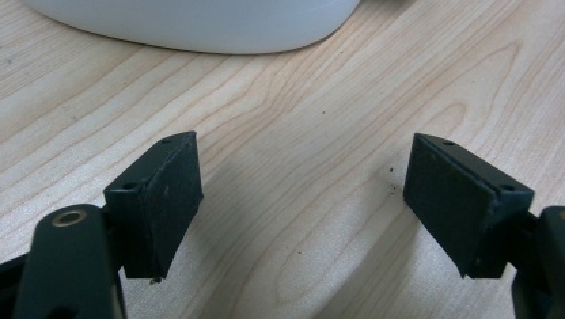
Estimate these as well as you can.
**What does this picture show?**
A close-up view of a light wood-grain surface with a pair of black gripper fingers at the left and right and part of a smooth white object at the top.

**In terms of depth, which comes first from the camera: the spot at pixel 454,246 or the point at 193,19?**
The spot at pixel 454,246

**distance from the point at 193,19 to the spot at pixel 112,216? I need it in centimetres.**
8.4 centimetres

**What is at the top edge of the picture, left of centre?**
It is the lower part of a smooth, white, rounded object that is cut off by the edge of the picture.

